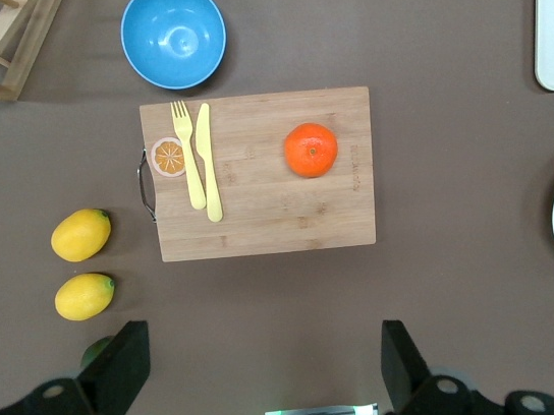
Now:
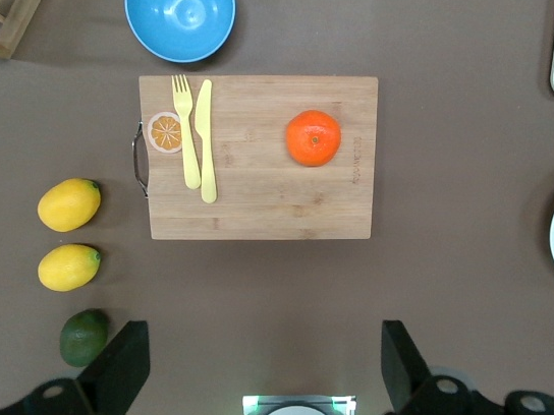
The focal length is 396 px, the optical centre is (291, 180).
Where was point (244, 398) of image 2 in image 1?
[266, 414]
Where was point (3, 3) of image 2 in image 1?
[8, 49]
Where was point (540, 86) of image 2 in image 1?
[526, 81]
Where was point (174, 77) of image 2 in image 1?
[173, 104]
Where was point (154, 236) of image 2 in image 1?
[165, 259]
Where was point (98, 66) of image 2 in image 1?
[100, 100]
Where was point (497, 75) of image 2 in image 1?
[483, 74]
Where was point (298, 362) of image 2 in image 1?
[317, 373]
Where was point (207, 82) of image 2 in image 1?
[204, 106]
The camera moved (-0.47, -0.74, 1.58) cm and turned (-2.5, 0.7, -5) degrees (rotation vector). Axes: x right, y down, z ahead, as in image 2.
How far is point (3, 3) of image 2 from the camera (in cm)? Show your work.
In image 1: (8, 49)
Lens distortion: small
Without the rotation = (8, 49) rotated by (2.5, -0.7, 5) degrees = (9, 3)
Shift in x = 9 - 3 = 6 px, too small to triangulate
Estimated depth ≈ 51.6 cm
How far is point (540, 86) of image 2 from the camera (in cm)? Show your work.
In image 1: (526, 81)
Lens distortion: small
Without the rotation = (526, 81) rotated by (2.5, -0.7, 5) degrees = (530, 84)
Shift in x = 530 - 540 = -10 px
Pixels from centre = 530 - 291 = 239 px
Depth = (focal length × move right - pixels from centre × move ahead) / shift = (396 × (-0.47) - 239 × 1.58) / (-10) = (-186.12 - 377.62) / (-10) = -563.74 / (-10) = 56.4 cm
